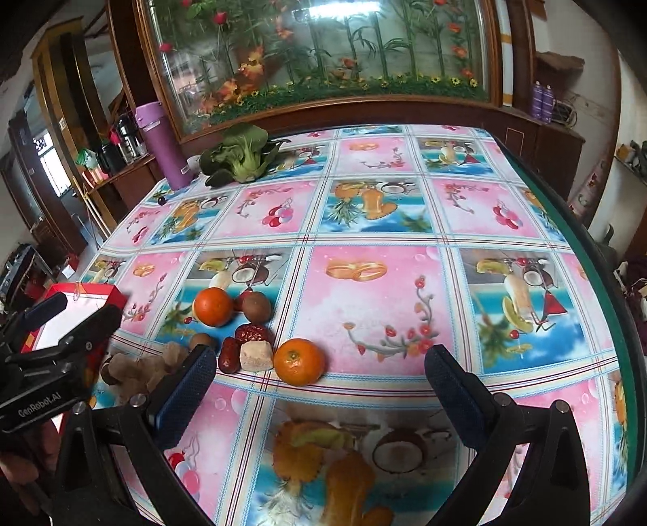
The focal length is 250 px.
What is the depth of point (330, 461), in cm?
12.1
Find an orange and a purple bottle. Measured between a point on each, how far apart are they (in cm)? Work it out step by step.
Orange: at (299, 362), depth ≈ 14.7 cm
Purple bottle: at (153, 123), depth ≈ 35.5 cm
Offset in the image plane ≈ 48.9 cm
Depth offset = 35.5 - 14.7 = 20.8 cm
Total distance = √(offset in the image plane² + depth offset²) = √(48.9² + 20.8²) = 53.1 cm
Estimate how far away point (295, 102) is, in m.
1.04
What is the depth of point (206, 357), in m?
0.10
